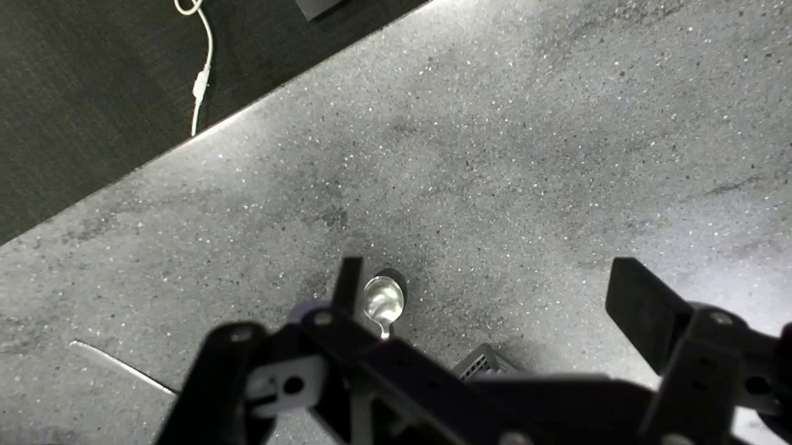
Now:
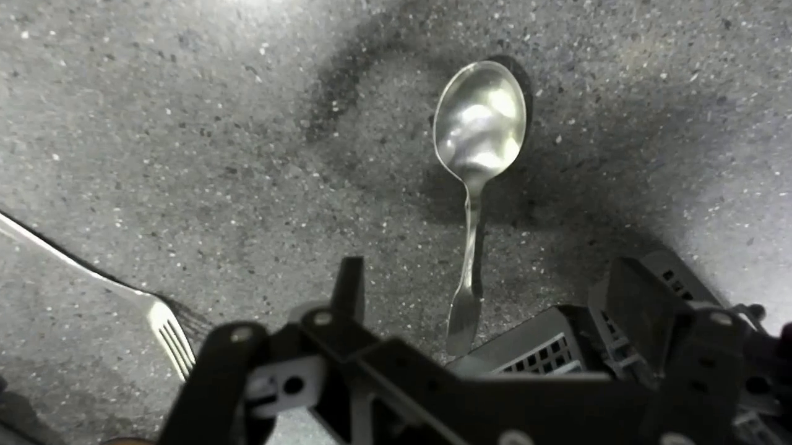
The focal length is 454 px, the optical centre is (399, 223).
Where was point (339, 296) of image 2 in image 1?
on the gripper
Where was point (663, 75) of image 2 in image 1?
[459, 269]
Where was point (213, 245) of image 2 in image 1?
hidden
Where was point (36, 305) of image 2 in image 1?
[137, 422]
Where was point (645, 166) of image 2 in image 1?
[463, 307]
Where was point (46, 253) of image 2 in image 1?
[149, 386]
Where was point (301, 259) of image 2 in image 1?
hidden
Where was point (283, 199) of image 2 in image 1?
hidden
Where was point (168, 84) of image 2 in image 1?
[233, 294]
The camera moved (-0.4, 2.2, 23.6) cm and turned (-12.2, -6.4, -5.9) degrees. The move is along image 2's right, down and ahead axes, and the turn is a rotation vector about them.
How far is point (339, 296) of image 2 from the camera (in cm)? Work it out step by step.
In image 1: it moves with the camera, so can't triangulate
Estimated depth ~ 12.8 cm
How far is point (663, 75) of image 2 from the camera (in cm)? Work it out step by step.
In image 1: (459, 269)
Lens distortion: small
Without the rotation = (459, 269) rotated by (12.2, 6.4, 5.9) degrees = (512, 181)
Parallax in x = 512 - 663 = -151 px
Pixels from centre = 512 - 399 = 113 px
Depth = (focal length * move right - pixels from centre * move ahead) / parallax = (454 * (-0.4) - 113 * 23.6) / (-151) = (-181.6 - 2666.8) / (-151) = -2848.4 / (-151) = 18.9 cm
